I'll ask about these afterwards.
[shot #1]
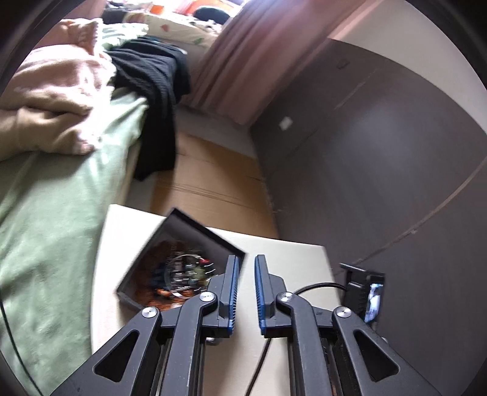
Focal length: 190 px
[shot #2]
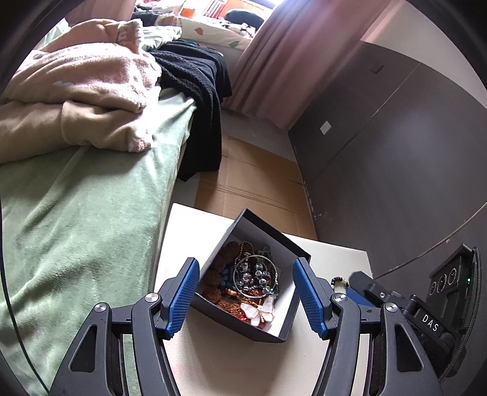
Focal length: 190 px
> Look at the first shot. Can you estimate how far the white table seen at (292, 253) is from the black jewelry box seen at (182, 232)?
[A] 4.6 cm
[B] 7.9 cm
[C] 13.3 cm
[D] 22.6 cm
D
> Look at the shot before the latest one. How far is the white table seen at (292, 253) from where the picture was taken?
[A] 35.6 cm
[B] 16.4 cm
A
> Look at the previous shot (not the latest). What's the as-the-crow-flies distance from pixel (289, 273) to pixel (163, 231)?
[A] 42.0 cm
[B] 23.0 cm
B
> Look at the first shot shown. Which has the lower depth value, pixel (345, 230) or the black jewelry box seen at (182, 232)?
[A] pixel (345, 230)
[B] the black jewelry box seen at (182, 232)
B
